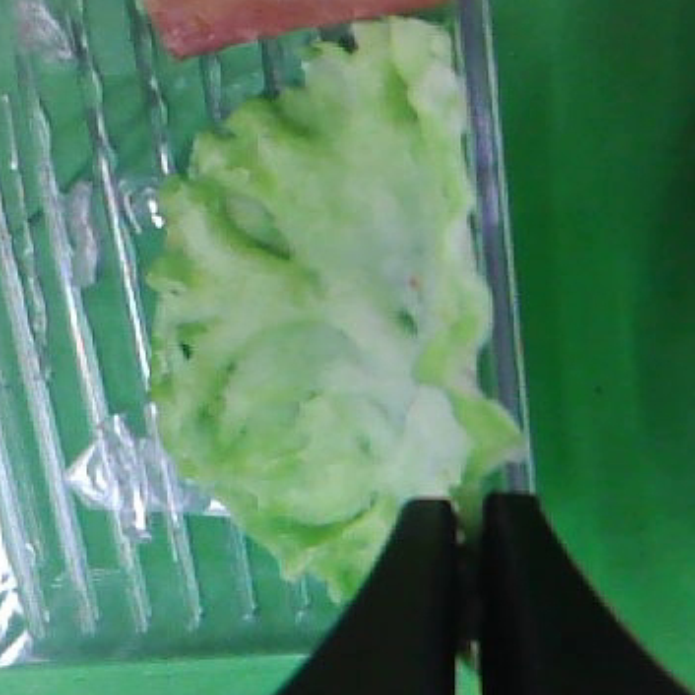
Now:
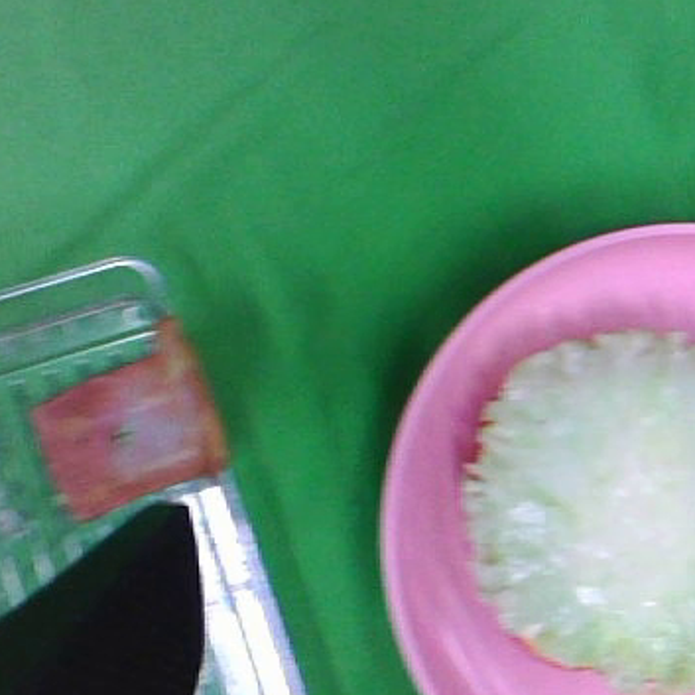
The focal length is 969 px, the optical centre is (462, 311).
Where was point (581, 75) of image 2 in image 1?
out of view
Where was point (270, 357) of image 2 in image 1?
out of view
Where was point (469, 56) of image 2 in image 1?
out of view
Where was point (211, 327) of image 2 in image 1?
out of view
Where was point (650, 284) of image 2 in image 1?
out of view
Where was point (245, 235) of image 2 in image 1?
out of view
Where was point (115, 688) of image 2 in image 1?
on the gripper
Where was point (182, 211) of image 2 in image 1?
out of view
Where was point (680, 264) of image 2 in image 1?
out of view
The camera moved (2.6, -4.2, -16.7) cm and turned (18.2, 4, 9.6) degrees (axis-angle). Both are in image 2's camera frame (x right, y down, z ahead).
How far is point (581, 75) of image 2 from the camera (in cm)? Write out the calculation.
Match in image 1: out of view, so can't triangulate
Depth by eye: about 34.9 cm
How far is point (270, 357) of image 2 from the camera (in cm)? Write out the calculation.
Match in image 1: out of view, so can't triangulate
Depth by eye: about 33.9 cm
